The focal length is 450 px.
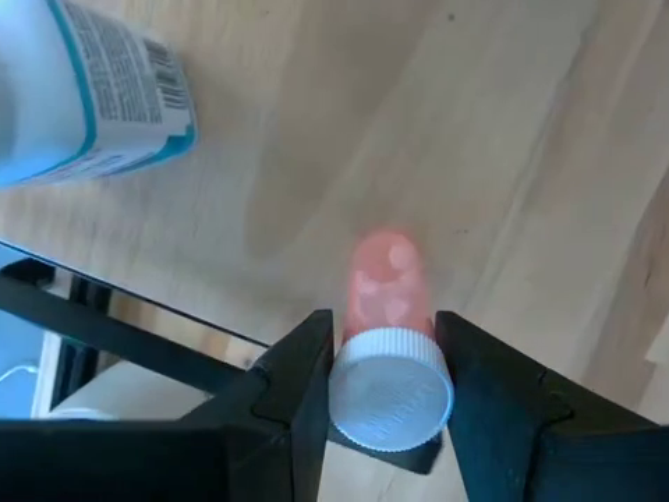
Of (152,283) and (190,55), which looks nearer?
(190,55)

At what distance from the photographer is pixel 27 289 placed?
0.444 feet

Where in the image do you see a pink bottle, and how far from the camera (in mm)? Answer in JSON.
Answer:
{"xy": [386, 285], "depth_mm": 109}

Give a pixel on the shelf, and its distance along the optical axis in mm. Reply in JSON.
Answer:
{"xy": [487, 154], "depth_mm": 136}

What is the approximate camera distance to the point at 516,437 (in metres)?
0.06

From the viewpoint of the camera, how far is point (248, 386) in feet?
0.22

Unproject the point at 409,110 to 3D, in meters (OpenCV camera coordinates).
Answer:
(0.023, -0.042, 0.137)

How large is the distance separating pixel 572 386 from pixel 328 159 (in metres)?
0.10

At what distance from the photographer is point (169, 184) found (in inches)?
6.08

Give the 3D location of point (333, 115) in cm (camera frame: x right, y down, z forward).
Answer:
(0.0, -4.2, 14.0)

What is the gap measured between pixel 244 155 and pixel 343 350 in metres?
0.08

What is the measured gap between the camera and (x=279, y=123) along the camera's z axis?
14.4 cm

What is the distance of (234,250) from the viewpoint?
0.16 m

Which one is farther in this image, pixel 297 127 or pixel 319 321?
pixel 297 127

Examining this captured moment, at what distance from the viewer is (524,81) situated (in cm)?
12.9

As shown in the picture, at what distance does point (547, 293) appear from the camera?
28.8cm

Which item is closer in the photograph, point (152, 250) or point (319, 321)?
point (319, 321)

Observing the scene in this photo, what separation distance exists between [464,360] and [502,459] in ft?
0.06

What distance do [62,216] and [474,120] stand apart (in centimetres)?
14.5
